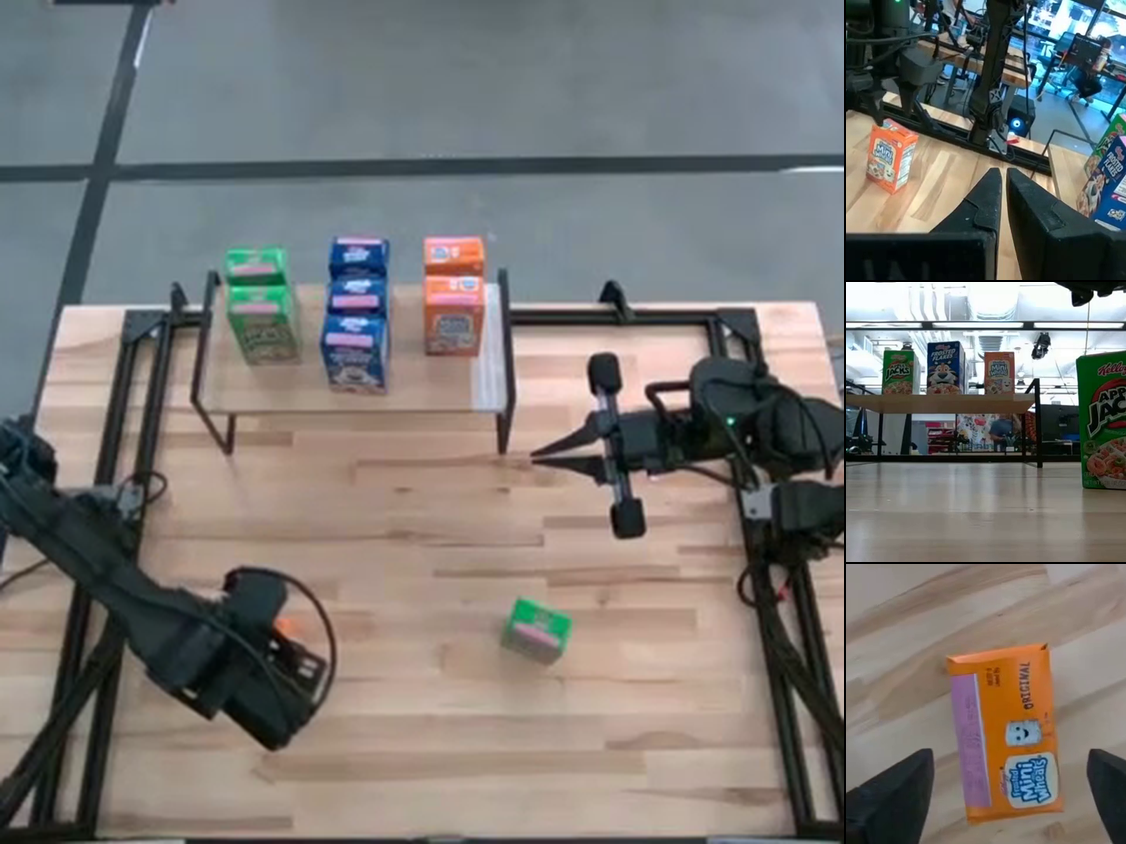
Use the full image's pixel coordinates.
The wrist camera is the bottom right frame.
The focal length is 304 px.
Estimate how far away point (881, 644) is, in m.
0.24
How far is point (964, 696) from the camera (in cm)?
12.1
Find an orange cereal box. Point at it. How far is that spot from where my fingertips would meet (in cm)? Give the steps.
Where the fingertips would meet: at (1012, 761), depth ≈ 11.0 cm
Orange cereal box: at (1004, 733), depth ≈ 12.0 cm
Forward = object depth − fingertip depth = 12.0 − 11.0 = 1.0 cm
Right of the fingertips ≈ -0.2 cm
Down from the fingertips ≈ -0.9 cm
Distance = √(forward² + right² + down²) = √(1.0² + (-0.2)² + (-0.9)²) = 1.4 cm
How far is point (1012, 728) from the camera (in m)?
0.12
